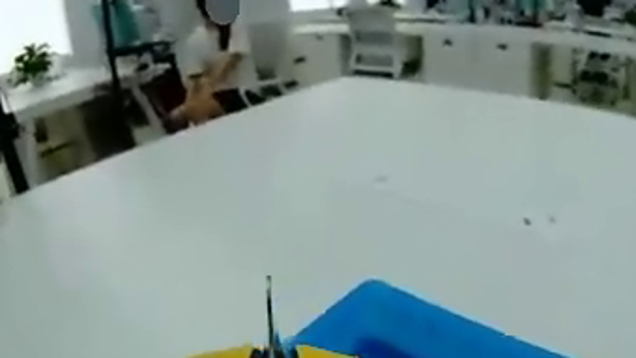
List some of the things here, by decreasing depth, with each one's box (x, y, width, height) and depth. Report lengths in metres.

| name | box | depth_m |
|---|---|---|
| white cabinet | [290, 34, 56, 52] | 3.352 |
| white office chair | [346, 6, 60, 73] | 2.881 |
| green potted plant | [13, 43, 39, 43] | 2.669 |
| white cabinet | [423, 34, 110, 62] | 2.294 |
| white desk | [4, 60, 144, 127] | 2.073 |

